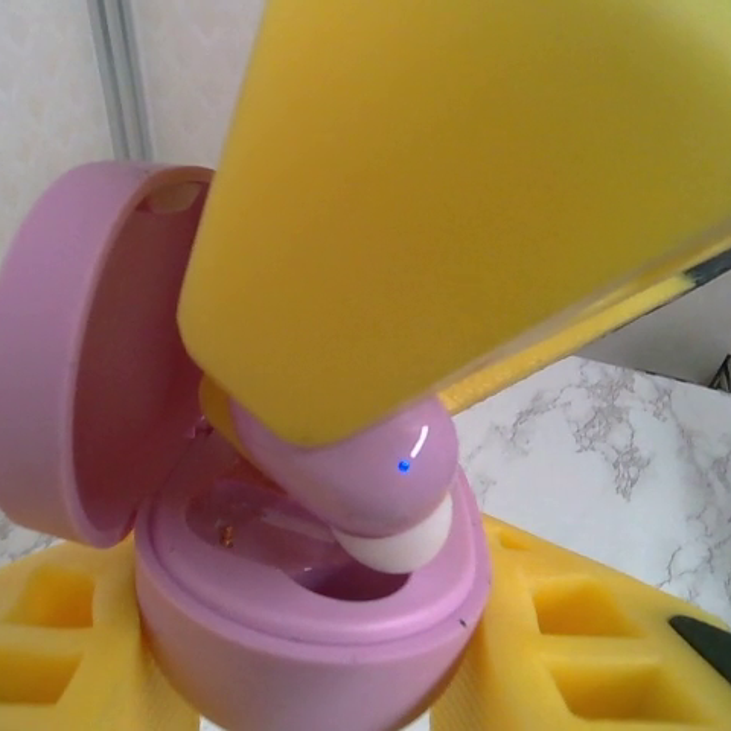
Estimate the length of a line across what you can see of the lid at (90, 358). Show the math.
Real size ~ 3.4 cm
Opposite edges: (81, 542), (100, 163)
Size in pixels = sqrt((100 - 81)**2 + (542 - 163)**2) = 379 px
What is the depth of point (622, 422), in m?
0.544
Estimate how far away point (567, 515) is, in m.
0.462
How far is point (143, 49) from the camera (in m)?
0.686
